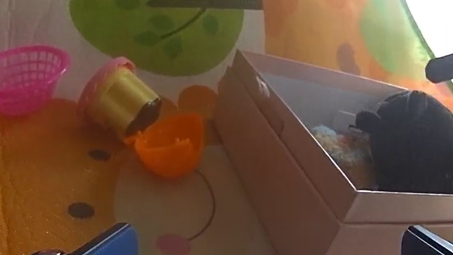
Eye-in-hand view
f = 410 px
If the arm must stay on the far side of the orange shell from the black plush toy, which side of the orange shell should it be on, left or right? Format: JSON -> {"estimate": "left"}
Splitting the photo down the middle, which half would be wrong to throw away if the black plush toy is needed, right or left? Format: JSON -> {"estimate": "right"}
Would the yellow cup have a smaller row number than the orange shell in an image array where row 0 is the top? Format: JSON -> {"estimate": "yes"}
